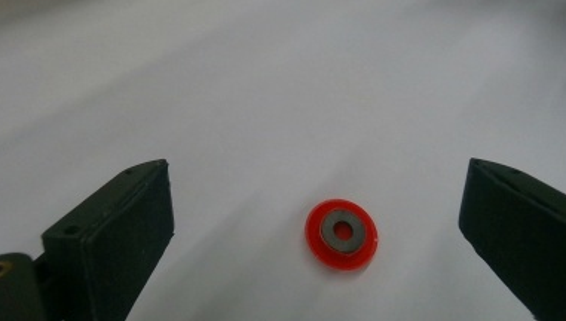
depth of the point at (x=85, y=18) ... 190 mm.
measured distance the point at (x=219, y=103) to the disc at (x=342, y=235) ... 90 mm.
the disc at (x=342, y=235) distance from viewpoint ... 131 mm.
